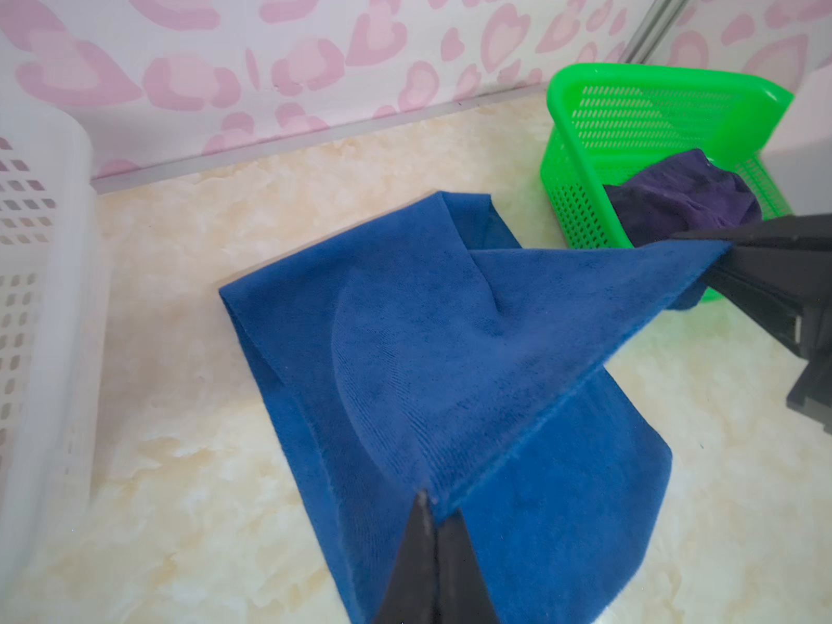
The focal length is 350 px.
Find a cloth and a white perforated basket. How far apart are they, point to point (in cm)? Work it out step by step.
Cloth: at (687, 204), depth ≈ 28.4 cm
White perforated basket: at (28, 263), depth ≈ 26.7 cm
Offset in the image plane ≈ 52.0 cm
Depth offset = 28.4 - 26.7 = 1.7 cm
Total distance = √(offset in the image plane² + depth offset²) = √(52.0² + 1.7²) = 52.0 cm
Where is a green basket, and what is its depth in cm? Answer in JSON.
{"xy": [631, 113], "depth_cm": 42.6}
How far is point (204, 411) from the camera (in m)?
0.261
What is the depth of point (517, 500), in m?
0.282
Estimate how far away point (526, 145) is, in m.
0.453
